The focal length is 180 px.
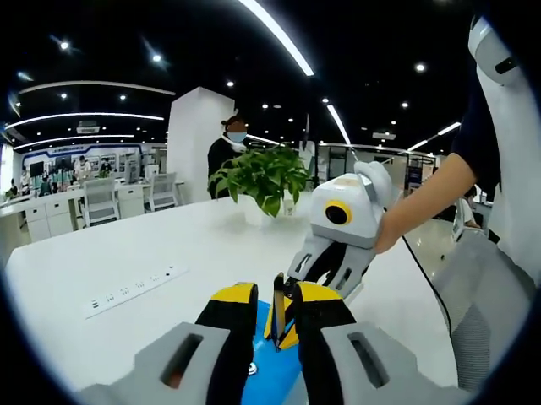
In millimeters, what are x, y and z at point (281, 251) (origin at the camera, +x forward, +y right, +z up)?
(501, 20, -141)

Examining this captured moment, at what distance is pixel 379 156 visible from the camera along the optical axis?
495.3 cm

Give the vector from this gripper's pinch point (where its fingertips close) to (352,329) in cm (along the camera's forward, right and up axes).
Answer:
(-6.0, 2.9, 0.5)

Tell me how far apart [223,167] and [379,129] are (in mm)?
5635

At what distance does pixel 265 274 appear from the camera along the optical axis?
383 millimetres

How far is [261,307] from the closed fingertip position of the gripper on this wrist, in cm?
14.2

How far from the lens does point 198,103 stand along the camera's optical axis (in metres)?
2.68

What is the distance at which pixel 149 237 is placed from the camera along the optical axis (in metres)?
0.50

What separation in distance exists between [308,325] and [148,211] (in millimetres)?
2824

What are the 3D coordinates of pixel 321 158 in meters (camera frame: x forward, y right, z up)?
(5.437, 1.511, 1.428)

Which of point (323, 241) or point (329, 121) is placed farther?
point (329, 121)

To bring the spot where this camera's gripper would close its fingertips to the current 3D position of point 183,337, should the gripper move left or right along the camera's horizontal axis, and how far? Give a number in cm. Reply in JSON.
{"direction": "left", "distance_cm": 3.8}

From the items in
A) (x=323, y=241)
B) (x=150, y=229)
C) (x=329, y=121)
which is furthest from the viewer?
(x=329, y=121)

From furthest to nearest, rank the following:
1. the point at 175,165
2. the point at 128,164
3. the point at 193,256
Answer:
the point at 175,165
the point at 128,164
the point at 193,256

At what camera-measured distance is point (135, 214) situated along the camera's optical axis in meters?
1.89

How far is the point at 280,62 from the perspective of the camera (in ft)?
7.84

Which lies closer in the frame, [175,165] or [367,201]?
[367,201]

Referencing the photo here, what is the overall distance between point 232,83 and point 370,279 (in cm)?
385.5

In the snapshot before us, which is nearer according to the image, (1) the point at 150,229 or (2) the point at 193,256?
(2) the point at 193,256

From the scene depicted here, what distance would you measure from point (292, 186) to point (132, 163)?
10.292ft

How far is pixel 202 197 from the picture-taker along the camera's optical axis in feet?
9.92

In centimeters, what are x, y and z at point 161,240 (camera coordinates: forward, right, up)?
(50.0, -37.8, -12.4)

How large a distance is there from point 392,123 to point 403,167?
5.122 feet

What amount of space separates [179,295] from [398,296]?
0.44 metres

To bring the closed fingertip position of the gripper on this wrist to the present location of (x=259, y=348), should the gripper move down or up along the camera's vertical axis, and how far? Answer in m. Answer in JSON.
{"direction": "down", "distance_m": 0.142}

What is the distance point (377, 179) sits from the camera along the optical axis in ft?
0.49

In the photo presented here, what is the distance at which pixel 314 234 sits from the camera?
20.2cm
